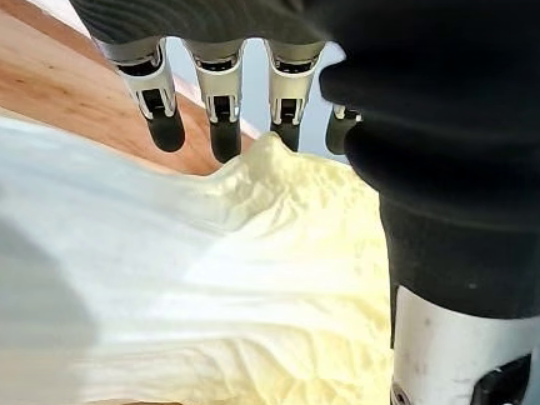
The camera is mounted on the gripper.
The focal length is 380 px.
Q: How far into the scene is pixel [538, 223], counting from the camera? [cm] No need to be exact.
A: 5 centimetres
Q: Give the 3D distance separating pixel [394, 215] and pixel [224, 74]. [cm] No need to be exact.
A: 12 centimetres
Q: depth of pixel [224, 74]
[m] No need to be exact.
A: 0.17 metres
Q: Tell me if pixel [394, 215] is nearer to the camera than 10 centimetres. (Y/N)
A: Y
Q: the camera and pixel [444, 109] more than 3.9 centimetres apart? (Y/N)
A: Y
